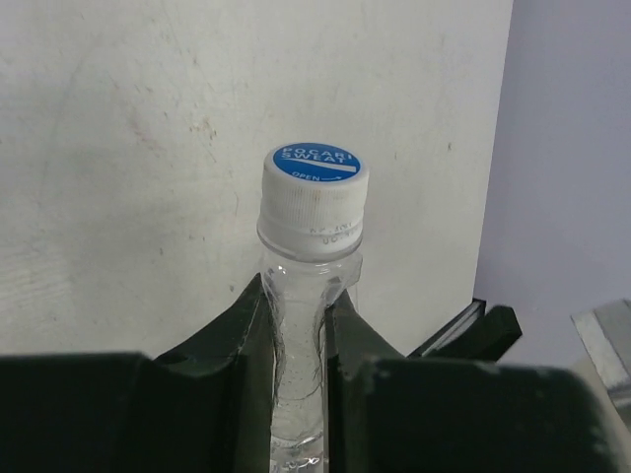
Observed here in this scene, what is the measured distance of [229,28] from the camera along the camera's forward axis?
0.268 meters

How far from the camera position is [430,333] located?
0.654 metres

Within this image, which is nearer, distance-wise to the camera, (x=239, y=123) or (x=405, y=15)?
(x=239, y=123)

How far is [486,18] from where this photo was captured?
0.560m

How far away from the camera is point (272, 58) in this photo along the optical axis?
30.1 centimetres

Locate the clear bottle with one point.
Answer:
(312,225)

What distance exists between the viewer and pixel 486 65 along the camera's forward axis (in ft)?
1.952

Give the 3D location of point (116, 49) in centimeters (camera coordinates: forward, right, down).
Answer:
(22.0, -11.3, -11.0)

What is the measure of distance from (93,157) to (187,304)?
123mm

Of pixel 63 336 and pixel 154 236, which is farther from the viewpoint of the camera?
pixel 154 236

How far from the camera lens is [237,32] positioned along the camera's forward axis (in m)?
0.273

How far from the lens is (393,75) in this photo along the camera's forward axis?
0.422m

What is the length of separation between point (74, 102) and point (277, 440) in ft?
0.664

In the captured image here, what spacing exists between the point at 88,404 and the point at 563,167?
77.8 cm

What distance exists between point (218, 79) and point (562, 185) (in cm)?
63.3

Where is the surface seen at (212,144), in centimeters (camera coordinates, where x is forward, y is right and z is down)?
(27.8, -7.2, -6.9)

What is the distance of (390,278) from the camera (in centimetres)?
51.2

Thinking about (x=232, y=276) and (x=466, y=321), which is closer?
(x=232, y=276)
